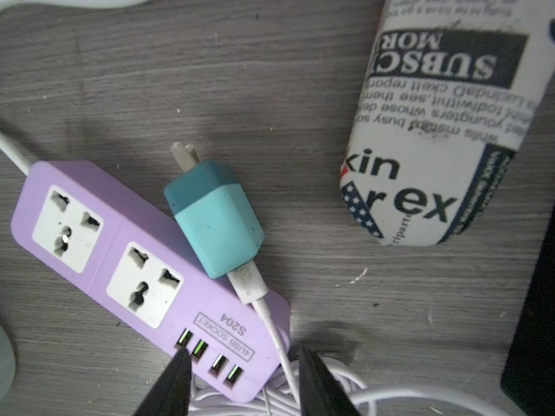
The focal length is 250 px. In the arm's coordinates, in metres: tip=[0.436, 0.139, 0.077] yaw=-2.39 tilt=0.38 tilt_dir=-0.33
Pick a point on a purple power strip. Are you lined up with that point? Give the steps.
Purple power strip: pixel (206, 309)
Spot straight below the gripper: (261, 321)
Offset right in the picture: about -0.027 m
Offset up in the picture: about 0.003 m
Picture right, in the arm's axes = (cos(yaw), sin(yaw)) = (cos(-2.39), sin(-2.39)) = (-0.731, -0.683)
Picture up, in the arm's axes = (-sin(yaw), cos(yaw)) = (0.683, -0.731)
Move = offset right * picture right + offset up * picture up = -0.027 * (-0.731, -0.683) + 0.003 * (0.683, -0.731) = (0.022, 0.016) m
Goal = tip + move = (0.436, 0.139) + (0.022, 0.016) = (0.458, 0.155) m
Distance to move = sqrt(0.022^2 + 0.016^2) = 0.027 m
Lined up (within 0.02 m)? 0.027 >= 0.02, so no
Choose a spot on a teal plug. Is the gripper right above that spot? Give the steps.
Teal plug: pixel (206, 197)
Spot straight below the gripper: (261, 321)
Offset right in the picture: about -0.023 m
Offset up in the picture: about 0.056 m
Picture right, in the arm's axes = (cos(yaw), sin(yaw)) = (cos(-2.39), sin(-2.39)) = (-0.731, -0.683)
Picture up, in the arm's axes = (-sin(yaw), cos(yaw)) = (0.683, -0.731)
Move = offset right * picture right + offset up * picture up = -0.023 * (-0.731, -0.683) + 0.056 * (0.683, -0.731) = (0.055, -0.025) m
Goal = tip + move = (0.436, 0.139) + (0.055, -0.025) = (0.491, 0.114) m
Distance to move = sqrt(0.055^2 + (-0.025)^2) = 0.060 m
Lined up (within 0.02 m)? 0.060 >= 0.02, so no
